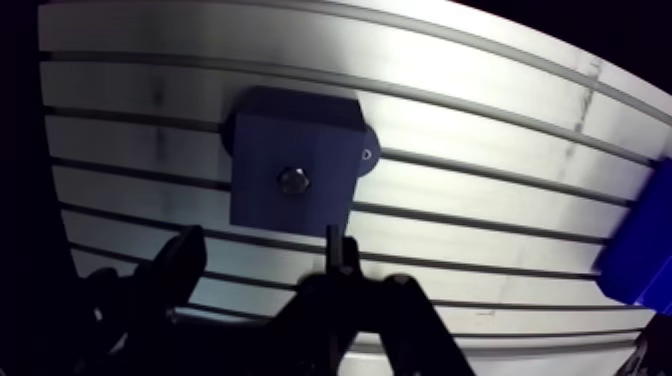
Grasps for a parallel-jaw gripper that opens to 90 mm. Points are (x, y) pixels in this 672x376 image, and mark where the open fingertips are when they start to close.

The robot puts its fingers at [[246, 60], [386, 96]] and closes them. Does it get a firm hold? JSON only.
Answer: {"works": false, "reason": "slips"}

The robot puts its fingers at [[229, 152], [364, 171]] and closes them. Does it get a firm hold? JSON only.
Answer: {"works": true}

